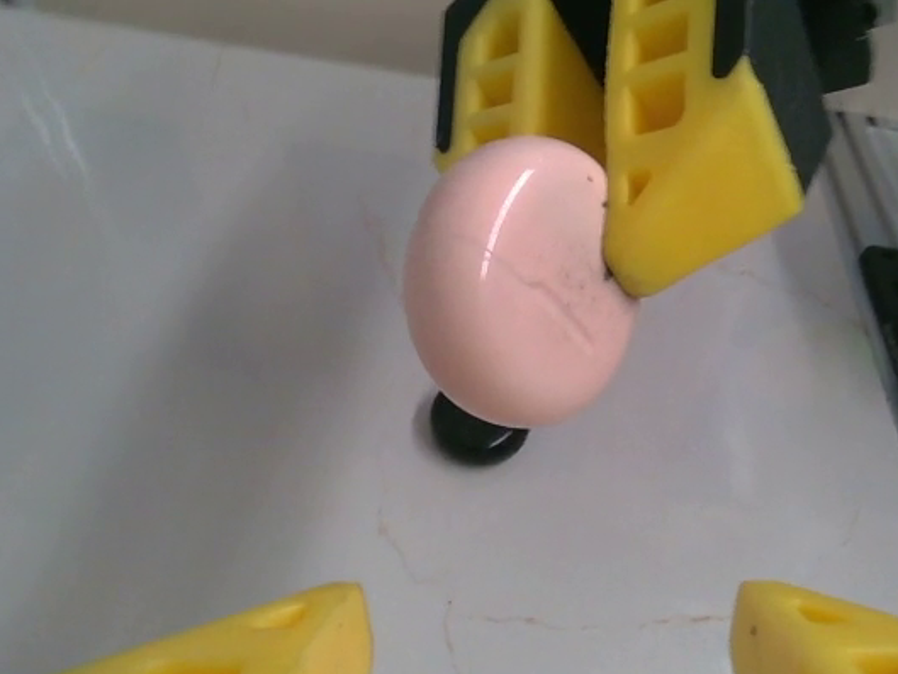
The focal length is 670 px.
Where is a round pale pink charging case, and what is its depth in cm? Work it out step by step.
Position in the image: (518, 314)
Endpoints: (482, 148), (548, 423)
Span in the image = √((548 − 482)² + (423 − 148)²) = 283 px
Actual span ≈ 4.5 cm
Distance from the camera = focal length × actual span / span in the image = 670 × 4.5 / 283 = 10.7 cm
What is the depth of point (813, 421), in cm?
36.9
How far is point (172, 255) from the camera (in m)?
0.392
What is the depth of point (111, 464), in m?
0.301
